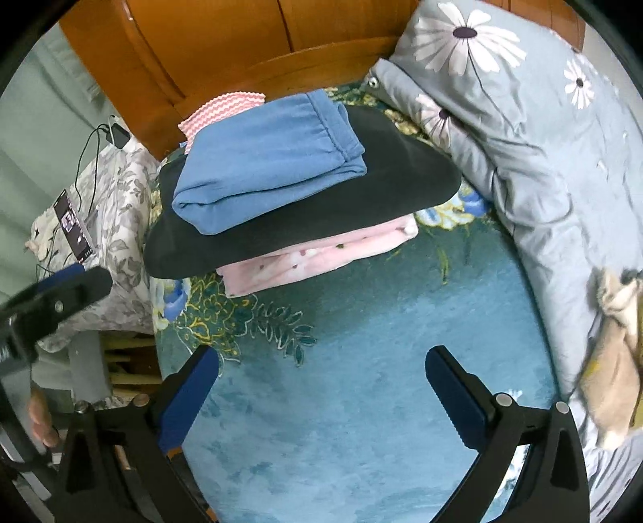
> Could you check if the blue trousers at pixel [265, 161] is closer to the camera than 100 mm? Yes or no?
No
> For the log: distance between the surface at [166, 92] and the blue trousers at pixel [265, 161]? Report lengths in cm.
37.5 cm
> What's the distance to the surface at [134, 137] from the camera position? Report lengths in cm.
39.5 cm
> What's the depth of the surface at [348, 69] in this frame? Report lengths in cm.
44.0 cm
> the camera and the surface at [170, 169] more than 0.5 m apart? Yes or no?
No
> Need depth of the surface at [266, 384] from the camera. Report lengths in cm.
28.6 cm
